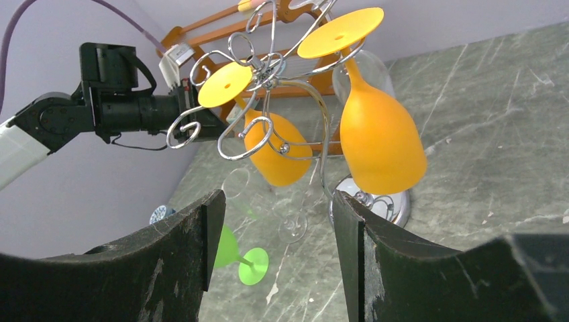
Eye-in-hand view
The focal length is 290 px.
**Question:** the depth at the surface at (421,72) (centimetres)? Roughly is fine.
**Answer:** 63

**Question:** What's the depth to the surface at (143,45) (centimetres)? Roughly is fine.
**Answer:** 87

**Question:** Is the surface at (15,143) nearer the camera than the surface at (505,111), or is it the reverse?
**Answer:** surface at (15,143)

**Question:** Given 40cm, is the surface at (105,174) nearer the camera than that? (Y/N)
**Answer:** N

